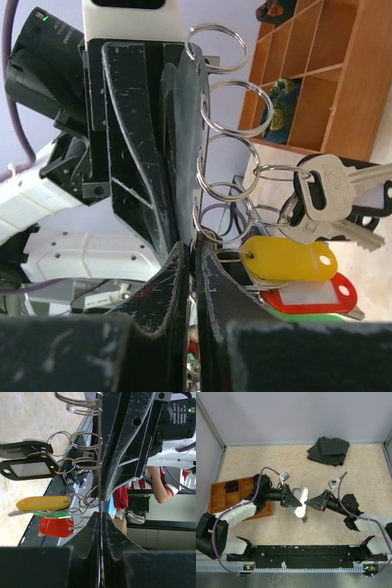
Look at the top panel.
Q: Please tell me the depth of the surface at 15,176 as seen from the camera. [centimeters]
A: I'd say 38.3 cm.
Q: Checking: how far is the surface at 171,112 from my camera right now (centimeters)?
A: I'd say 17.7 cm.
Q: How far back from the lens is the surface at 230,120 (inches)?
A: Maybe 28.4 in.
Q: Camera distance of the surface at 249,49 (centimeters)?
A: 66.3 cm from the camera.
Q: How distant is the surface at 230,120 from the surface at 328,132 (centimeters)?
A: Around 41.3 cm, point to point.
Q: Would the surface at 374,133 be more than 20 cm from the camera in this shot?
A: Yes.
